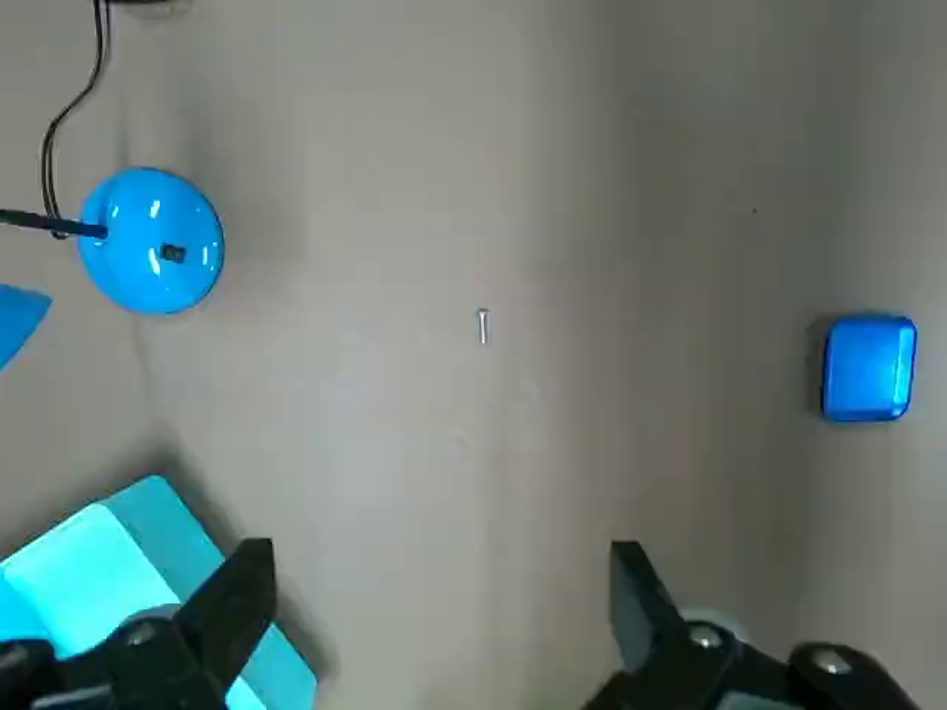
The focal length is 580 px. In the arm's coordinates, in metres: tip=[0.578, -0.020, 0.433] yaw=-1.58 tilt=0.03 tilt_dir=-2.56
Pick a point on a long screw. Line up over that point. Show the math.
Long screw: at (483, 324)
Where the gripper would land: (468, 348)
Error right in the picture ≈ 0.015 m
Error up in the picture ≈ 0.024 m
Picture right, in the arm's axes = (cos(yaw), sin(yaw)) = (cos(-1.58), sin(-1.58)) = (-0.009, -1.000)
Picture up, in the arm's axes = (-sin(yaw), cos(yaw)) = (1.000, -0.009)
Move = error right × picture right + error up × picture up = 0.015 × (-0.009, -1.000) + 0.024 × (1.000, -0.009) = (0.024, -0.015) m
Target = tip + move = (0.578, -0.020) + (0.024, -0.015) = (0.602, -0.035) m
Distance to move = √(0.024² + (-0.015)²) = 0.028 m
Lined up before moving (within 0.02 m)? 0.028 ≥ 0.02, so no
